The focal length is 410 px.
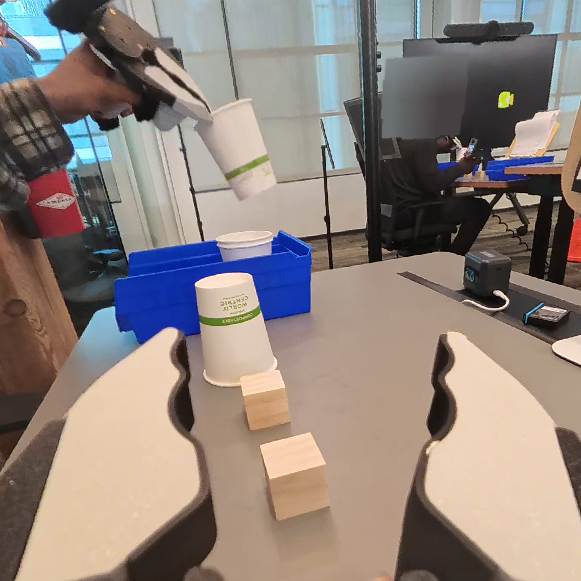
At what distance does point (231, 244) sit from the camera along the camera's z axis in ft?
2.140

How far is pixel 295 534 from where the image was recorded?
0.246 metres

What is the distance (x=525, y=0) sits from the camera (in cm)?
553.5

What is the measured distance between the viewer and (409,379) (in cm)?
42.4

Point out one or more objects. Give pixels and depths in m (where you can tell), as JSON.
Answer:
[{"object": "small case", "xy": [546, 314], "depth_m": 0.521}, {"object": "cup", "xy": [238, 151], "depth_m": 0.611}, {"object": "bin", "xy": [167, 300], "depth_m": 0.595}, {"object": "white cable", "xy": [502, 296]}, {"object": "grey table", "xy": [408, 374], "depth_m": 0.432}]

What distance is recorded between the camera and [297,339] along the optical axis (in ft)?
1.844

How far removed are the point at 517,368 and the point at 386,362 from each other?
5.47 inches

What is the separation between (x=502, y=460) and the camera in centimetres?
7.2

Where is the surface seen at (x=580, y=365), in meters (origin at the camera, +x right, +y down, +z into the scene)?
(0.302, 0.082, 0.400)

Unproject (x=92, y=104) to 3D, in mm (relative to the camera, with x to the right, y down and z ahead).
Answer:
(-228, -204, 543)

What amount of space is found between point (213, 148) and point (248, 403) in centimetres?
39.2

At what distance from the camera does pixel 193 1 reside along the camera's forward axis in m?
4.907

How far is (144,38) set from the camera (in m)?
0.554
